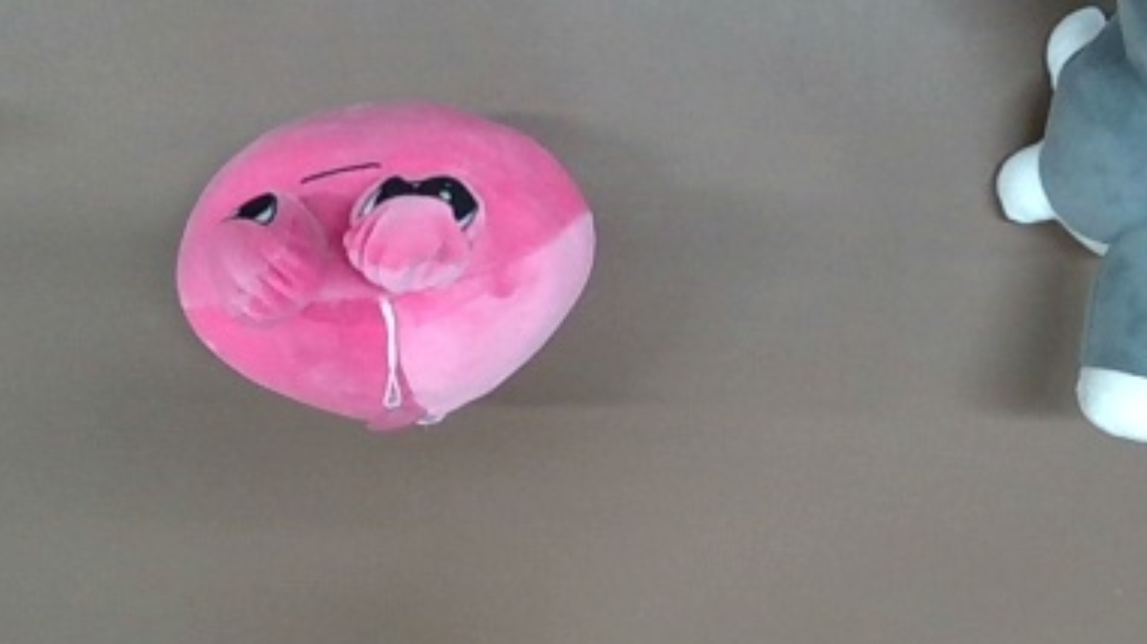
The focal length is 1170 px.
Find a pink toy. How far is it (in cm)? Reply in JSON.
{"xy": [380, 257], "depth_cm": 42.9}
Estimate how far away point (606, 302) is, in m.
0.628
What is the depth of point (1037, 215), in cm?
59.6
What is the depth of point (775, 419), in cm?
64.0
